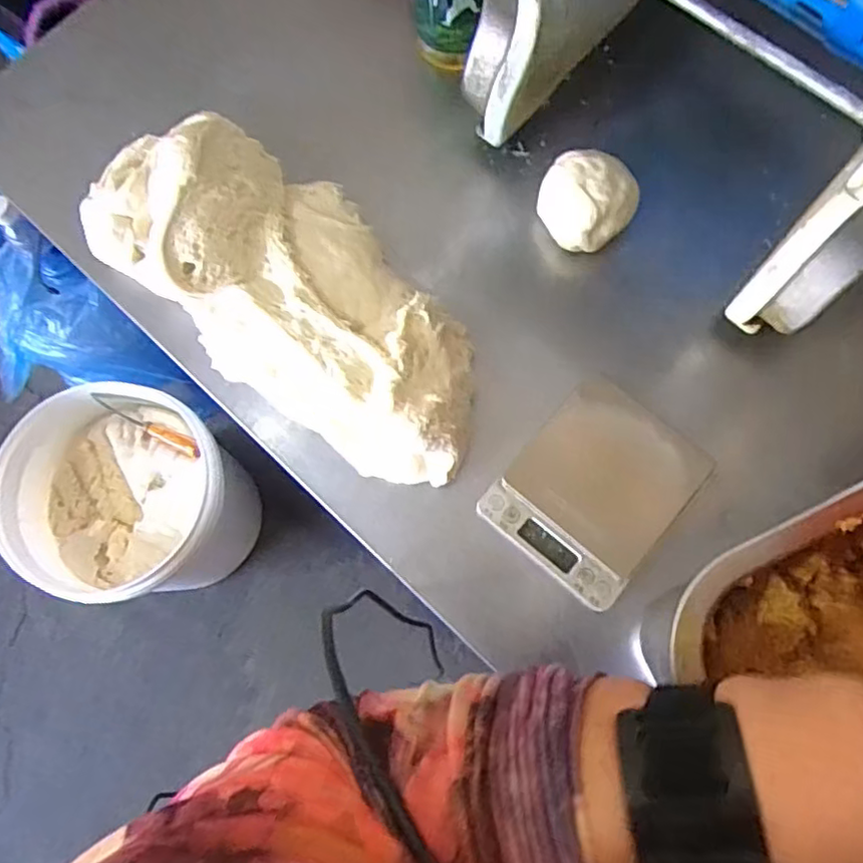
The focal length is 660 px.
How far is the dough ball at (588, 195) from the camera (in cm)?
47.3
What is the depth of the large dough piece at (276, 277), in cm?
44.4
